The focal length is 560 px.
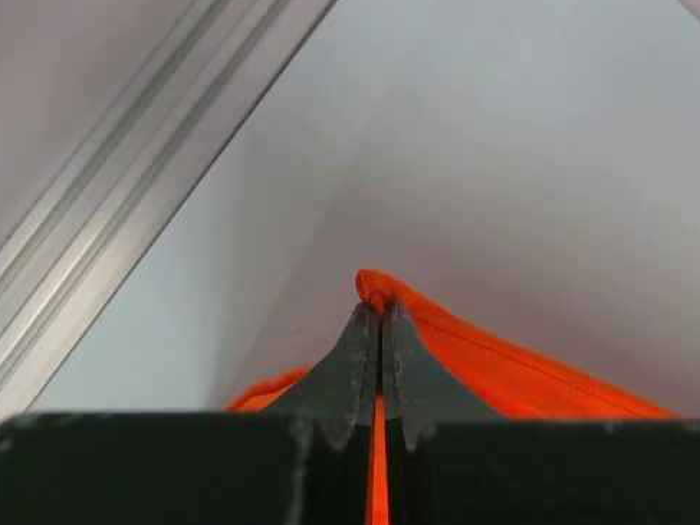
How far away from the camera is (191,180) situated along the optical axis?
366mm

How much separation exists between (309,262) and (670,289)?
0.27m

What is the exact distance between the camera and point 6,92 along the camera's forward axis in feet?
0.88

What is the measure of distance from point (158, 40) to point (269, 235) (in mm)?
149

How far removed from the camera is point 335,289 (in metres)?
0.37

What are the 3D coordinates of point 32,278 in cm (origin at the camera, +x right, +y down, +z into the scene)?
(-19.5, 0.9, 35.4)

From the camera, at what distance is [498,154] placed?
0.39 m

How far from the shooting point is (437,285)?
1.239ft

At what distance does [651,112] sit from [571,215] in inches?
4.17

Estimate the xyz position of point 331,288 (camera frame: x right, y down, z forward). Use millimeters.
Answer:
(-12, 16, 367)

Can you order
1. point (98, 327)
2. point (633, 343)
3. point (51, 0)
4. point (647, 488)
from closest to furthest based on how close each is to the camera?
1. point (647, 488)
2. point (51, 0)
3. point (98, 327)
4. point (633, 343)

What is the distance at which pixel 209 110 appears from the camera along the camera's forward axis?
37.1 cm

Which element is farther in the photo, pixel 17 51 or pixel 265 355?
pixel 265 355

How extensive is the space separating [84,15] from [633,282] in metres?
0.39

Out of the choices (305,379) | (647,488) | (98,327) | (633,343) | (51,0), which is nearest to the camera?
(647,488)

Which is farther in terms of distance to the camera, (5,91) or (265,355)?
(265,355)

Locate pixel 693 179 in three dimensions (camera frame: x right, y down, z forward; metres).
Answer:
(0.264, -0.064, 0.413)

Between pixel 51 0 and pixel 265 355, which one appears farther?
pixel 265 355

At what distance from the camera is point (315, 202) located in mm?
366

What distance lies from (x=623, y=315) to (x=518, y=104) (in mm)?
172

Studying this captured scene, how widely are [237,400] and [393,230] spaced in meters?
0.15

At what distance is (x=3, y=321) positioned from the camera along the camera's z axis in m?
0.35

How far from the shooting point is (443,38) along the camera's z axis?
38.0 centimetres
